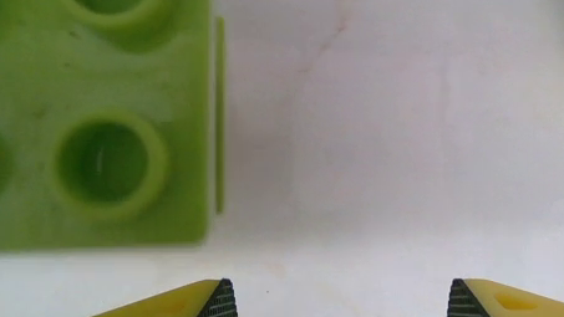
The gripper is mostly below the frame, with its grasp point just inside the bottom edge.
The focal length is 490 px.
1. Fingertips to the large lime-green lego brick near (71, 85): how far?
62 mm
